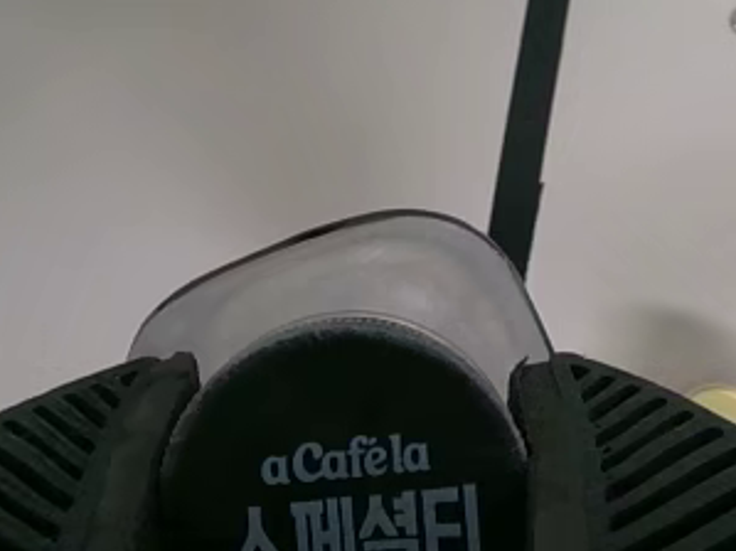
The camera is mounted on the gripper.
[request] Any idea how far pixel (631,212) is from pixel (126,168), in centimetres?
[reply] roughly 20.8 centimeters
[request] does pixel (318,360) exceed 22 centimeters in distance from the camera
True or false?
[reply] false
[request] Depth estimate for pixel (296,158), please. Give it in centimetres.
[reply] roughly 39.9 centimeters
[request] what depth is pixel (126,168) at
Give it in centimetres.
[reply] roughly 39.4 centimeters
[request] What is the depth value of pixel (673,15), in centimetres?
[reply] roughly 42.3 centimeters
